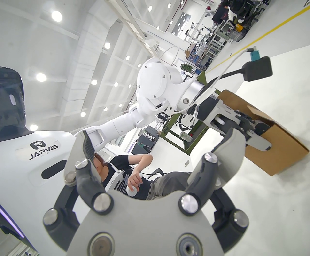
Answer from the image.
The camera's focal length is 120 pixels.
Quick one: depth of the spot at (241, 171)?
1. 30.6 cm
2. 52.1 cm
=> 1
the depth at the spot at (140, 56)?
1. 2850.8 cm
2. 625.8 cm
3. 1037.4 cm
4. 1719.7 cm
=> 2
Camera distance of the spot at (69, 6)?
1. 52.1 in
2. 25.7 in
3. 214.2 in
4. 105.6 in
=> 4
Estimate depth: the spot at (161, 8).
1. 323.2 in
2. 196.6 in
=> 2
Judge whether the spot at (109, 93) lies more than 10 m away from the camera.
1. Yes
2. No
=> 2
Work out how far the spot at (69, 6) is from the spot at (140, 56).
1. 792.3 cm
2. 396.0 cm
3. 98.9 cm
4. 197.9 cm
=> 2
